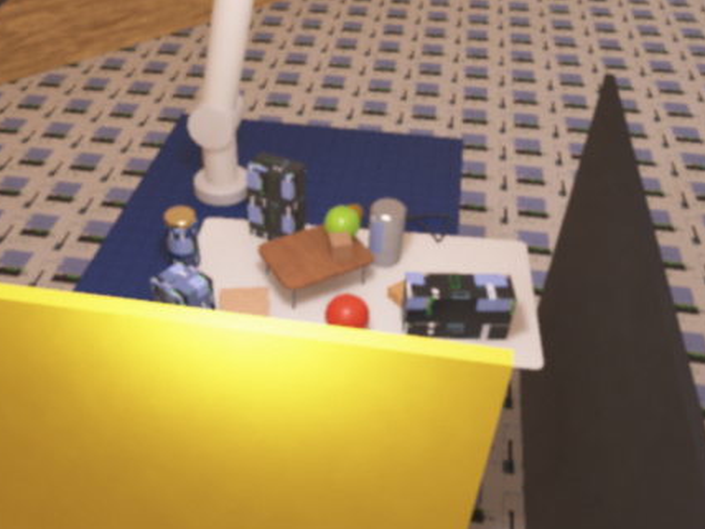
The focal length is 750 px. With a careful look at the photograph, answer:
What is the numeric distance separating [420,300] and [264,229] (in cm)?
40.0

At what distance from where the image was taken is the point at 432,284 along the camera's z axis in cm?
129.6

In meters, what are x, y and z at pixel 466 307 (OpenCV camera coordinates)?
(0.191, 0.073, 1.285)

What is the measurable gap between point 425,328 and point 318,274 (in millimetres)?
213

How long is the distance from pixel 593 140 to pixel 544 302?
0.499 metres

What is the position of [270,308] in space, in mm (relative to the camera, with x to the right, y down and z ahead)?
(-149, 81, 1372)

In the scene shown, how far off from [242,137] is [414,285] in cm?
75.1

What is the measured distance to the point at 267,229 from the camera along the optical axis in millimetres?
1511

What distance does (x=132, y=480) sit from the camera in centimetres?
88.2

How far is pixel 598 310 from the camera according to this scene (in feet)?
4.928

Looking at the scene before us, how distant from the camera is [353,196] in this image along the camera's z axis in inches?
65.56

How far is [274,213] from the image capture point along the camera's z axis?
1.477 metres

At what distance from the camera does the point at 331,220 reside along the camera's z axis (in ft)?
4.584

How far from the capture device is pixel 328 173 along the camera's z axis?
5.687 ft

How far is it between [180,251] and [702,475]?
0.925 metres

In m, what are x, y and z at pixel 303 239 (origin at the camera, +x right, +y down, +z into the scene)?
(-0.092, -0.047, 1.431)

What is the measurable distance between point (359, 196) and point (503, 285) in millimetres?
474

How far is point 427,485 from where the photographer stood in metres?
0.804
